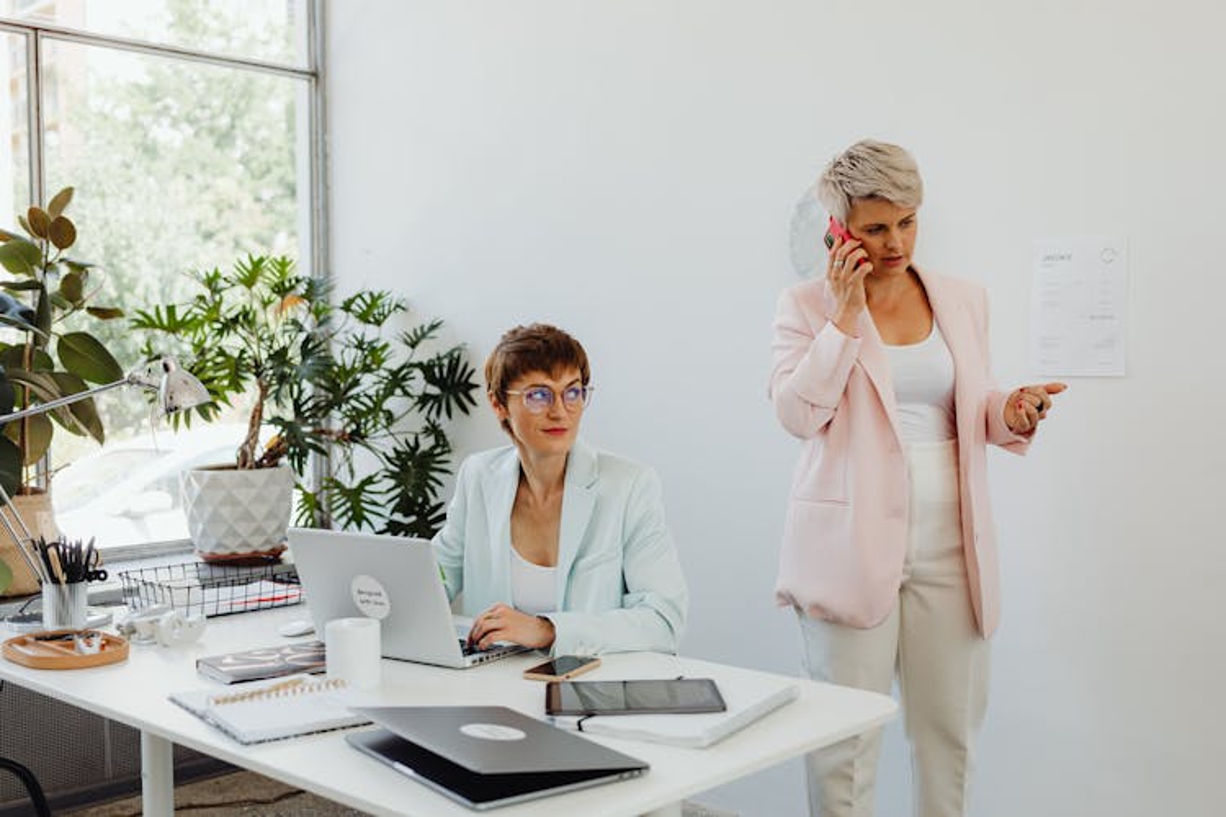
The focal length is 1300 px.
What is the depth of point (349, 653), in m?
2.064
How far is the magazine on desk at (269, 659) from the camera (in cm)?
219.9
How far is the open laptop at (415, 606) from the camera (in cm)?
217.8
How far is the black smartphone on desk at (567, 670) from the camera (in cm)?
213.0
